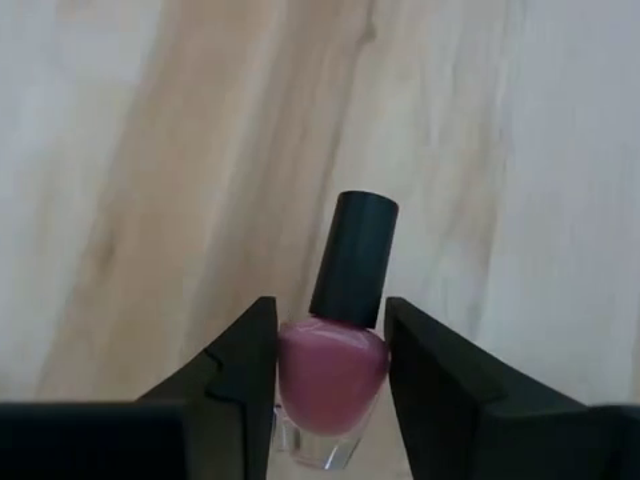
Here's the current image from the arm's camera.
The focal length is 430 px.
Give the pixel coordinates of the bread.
not in view
Find the distance between the black cap and the camera. (in millimetres) No need to be exact. Just the number.
96
Estimate the camera's range to the surface at x=90, y=262. (in millimetres) No need to be exact. Just the number.
143
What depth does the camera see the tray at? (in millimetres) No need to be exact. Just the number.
not in the image
